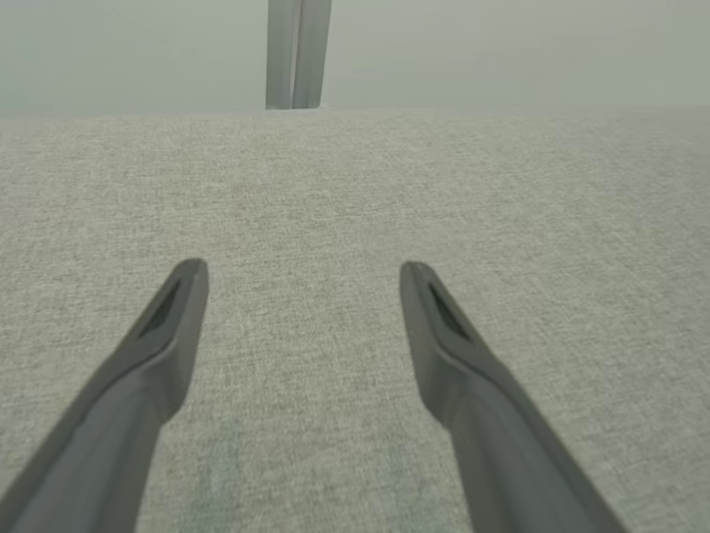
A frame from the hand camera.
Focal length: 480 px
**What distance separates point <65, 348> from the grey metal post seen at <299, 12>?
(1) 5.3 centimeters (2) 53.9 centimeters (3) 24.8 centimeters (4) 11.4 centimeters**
(2) 53.9 centimeters

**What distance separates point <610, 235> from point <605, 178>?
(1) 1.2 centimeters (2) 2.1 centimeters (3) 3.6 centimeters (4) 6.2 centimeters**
(4) 6.2 centimeters

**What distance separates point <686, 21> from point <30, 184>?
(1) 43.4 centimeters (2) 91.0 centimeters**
(2) 91.0 centimeters

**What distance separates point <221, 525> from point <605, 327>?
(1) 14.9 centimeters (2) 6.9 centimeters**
(1) 14.9 centimeters

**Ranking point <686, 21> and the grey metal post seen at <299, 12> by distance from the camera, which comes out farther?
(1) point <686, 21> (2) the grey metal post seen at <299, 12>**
(1) point <686, 21>

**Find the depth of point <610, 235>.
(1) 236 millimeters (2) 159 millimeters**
(1) 236 millimeters

